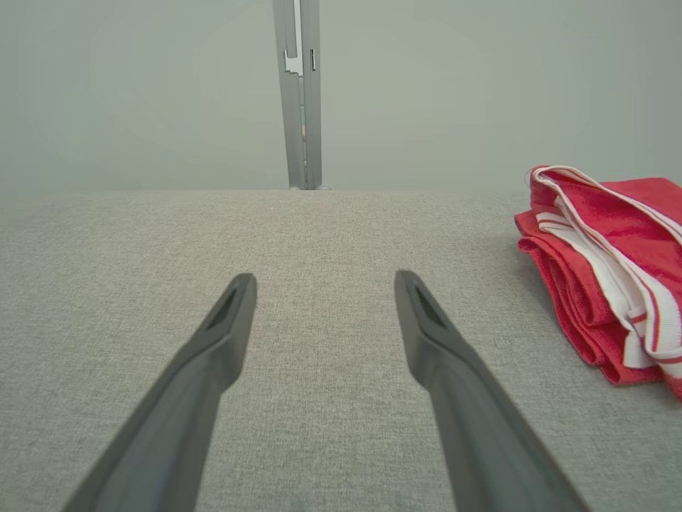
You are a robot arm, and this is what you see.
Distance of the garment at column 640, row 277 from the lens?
Looking through the camera, the garment at column 640, row 277 is about 223 millimetres away.
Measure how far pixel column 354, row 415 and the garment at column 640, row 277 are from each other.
The real-world distance between pixel column 354, row 415 and the garment at column 640, row 277 is approximately 192 millimetres.
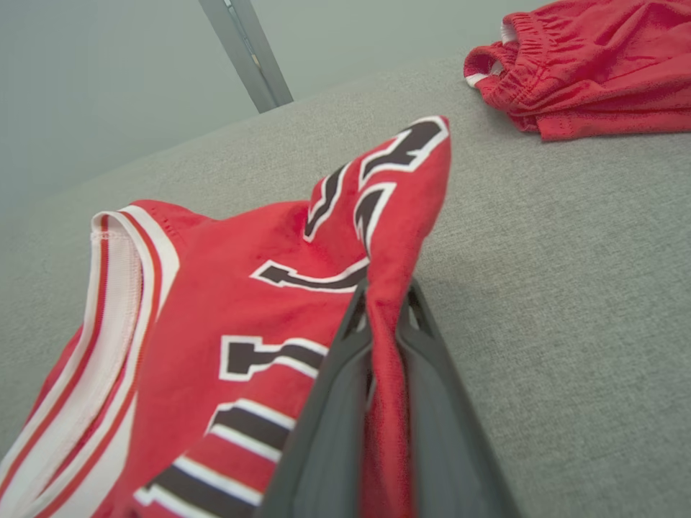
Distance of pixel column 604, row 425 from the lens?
Looking through the camera, pixel column 604, row 425 is about 114 millimetres away.
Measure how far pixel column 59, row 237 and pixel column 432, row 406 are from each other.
The real-world distance between pixel column 59, row 237 and pixel column 432, row 406 is approximately 387 millimetres.
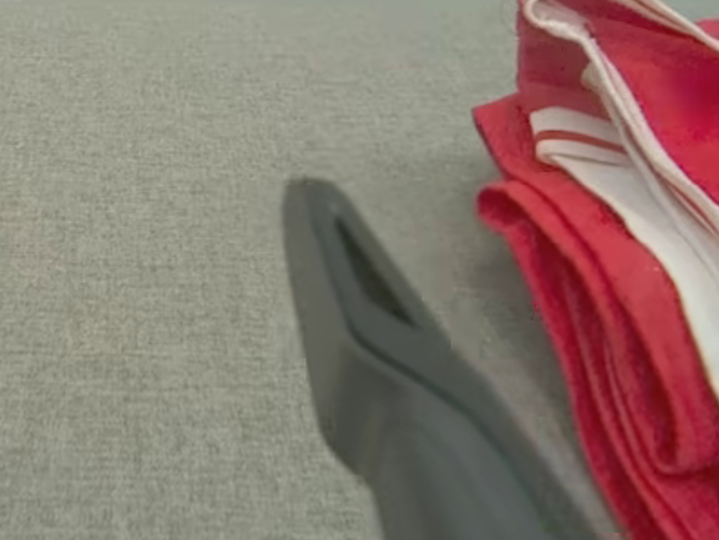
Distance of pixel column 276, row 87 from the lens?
Looking through the camera, pixel column 276, row 87 is about 345 millimetres away.
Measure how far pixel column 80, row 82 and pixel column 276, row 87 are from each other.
The real-world distance between pixel column 80, row 82 and pixel column 276, row 87 is approximately 75 millimetres.
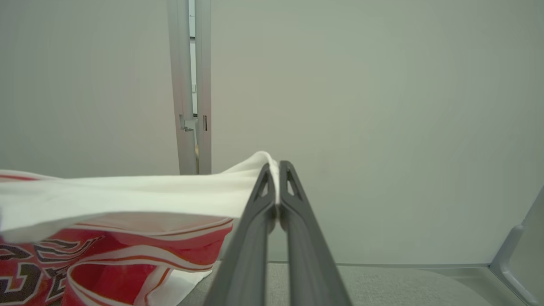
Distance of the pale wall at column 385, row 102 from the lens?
Looking through the camera, the pale wall at column 385, row 102 is about 506 millimetres away.
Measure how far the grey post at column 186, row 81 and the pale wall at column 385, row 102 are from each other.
The real-world distance between the grey post at column 186, row 81 and the pale wall at column 385, row 102 is approximately 451 millimetres.
